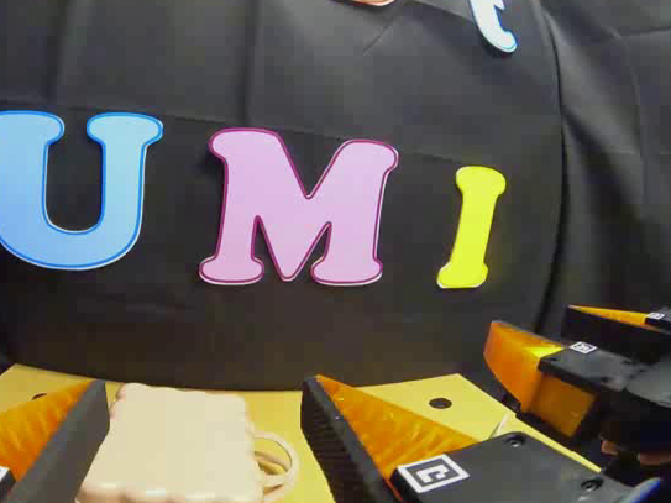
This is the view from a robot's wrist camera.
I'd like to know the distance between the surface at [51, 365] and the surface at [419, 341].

Approx. 0.807 m.

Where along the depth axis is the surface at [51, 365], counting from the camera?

Approx. 0.646 m.

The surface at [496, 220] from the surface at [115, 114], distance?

Approx. 0.850 m.

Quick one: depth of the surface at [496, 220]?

Approx. 0.899 m.

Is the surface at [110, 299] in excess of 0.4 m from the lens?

Yes.

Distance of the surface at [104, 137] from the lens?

Approx. 0.540 m.

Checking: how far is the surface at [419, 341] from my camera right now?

Approx. 0.885 m.

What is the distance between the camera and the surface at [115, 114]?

Approx. 0.542 m.

